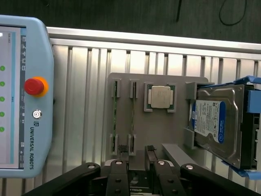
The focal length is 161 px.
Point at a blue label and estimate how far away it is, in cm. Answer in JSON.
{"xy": [213, 126], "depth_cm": 24.0}
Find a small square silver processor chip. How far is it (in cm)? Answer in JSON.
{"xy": [160, 97], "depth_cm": 31.7}
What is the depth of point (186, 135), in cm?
32.4
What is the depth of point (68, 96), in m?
0.330
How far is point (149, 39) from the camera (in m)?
0.335
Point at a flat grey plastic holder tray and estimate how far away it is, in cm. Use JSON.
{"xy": [164, 132], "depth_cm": 33.3}
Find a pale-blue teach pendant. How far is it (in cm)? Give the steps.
Position in the image: (24, 98)
Edge pixels: (27, 17), (27, 178)
Size in pixels = 178 - 17 = 161 px
Real size: about 29.3 cm
Depth = focal length * real size / size in pixels = 161 * 29.3 / 161 = 29.3 cm
